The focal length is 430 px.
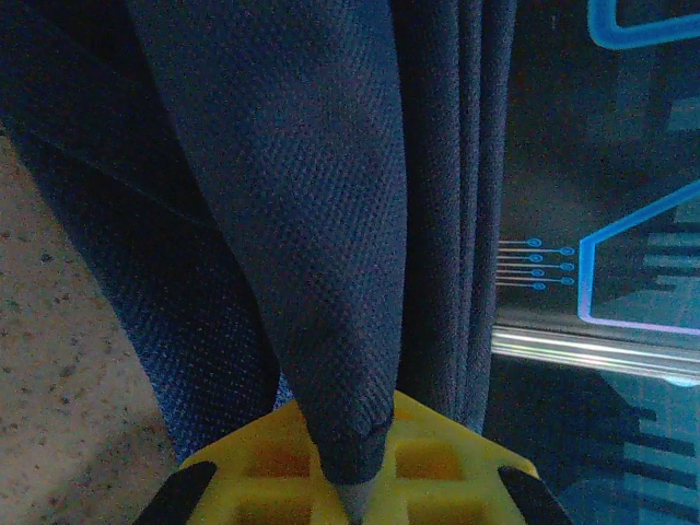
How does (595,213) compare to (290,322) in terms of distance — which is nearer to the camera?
(290,322)

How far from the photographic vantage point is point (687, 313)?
583 millimetres

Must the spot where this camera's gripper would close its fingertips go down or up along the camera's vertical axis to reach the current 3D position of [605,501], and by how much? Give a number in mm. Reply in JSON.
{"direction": "down", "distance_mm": 318}

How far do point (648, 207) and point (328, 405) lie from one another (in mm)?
514

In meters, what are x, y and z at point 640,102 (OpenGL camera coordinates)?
(0.250, 0.137, -0.362)

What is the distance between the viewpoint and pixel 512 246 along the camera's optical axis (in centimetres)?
58.3

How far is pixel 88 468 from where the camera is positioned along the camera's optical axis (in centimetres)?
15.0

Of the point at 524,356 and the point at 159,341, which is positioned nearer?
the point at 159,341

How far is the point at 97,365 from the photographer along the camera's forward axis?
15.1 cm

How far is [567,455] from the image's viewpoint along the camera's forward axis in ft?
2.188

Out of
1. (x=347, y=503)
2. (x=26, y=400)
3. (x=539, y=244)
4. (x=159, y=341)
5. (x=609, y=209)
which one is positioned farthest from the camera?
(x=539, y=244)

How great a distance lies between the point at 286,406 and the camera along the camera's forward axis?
82 millimetres

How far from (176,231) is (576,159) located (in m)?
0.432

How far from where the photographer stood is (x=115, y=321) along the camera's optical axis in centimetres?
15.6

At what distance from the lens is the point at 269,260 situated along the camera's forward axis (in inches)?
2.39

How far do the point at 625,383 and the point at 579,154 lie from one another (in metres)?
0.459

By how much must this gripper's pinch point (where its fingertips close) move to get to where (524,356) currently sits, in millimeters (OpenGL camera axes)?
(315, -136, -675)

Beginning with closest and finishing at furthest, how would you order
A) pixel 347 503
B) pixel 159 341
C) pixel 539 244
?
pixel 347 503, pixel 159 341, pixel 539 244

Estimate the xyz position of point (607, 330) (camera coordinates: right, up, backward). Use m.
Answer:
(0.420, -0.112, -0.688)

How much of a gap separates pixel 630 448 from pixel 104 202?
2.571 ft

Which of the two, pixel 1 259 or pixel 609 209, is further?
pixel 609 209

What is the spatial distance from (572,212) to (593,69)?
0.185m

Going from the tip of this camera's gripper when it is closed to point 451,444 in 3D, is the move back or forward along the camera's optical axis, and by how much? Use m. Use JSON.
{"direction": "back", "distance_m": 0.024}

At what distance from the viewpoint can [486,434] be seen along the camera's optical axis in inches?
28.67

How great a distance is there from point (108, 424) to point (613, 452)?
2.405ft

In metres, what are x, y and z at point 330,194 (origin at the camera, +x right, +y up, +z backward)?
(-0.003, 0.010, -0.061)

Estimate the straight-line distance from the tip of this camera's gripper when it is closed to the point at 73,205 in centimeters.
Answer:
8.7
